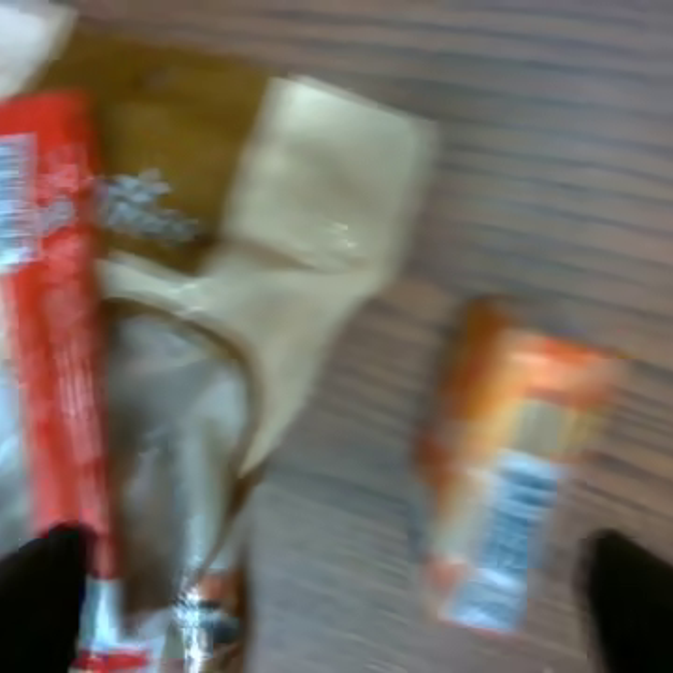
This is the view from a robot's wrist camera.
The range from the camera to the crinkled beige foil pouch near (309, 187) is 0.166 m.
In the tool frame, the up-or-down offset from the tool line to the crinkled beige foil pouch near (309, 187) is 0.039 m up.
